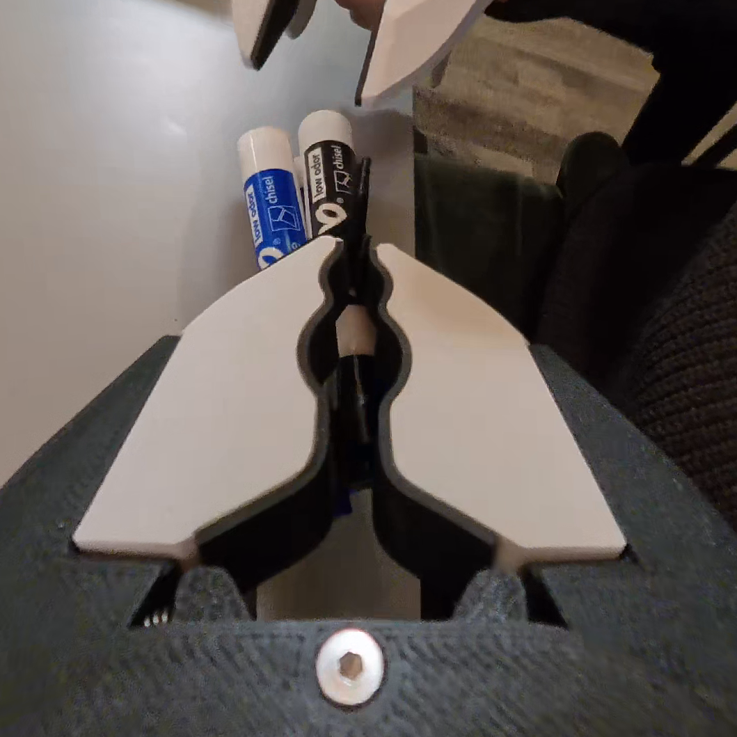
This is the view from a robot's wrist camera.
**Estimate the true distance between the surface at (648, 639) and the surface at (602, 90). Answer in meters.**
1.982 meters

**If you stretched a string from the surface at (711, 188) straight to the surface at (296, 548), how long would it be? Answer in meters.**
0.348 meters

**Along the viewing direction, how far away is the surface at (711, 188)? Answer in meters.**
0.321 meters

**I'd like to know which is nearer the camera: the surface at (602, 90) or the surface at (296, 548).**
The surface at (296, 548)

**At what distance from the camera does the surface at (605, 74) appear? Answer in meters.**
1.722 meters

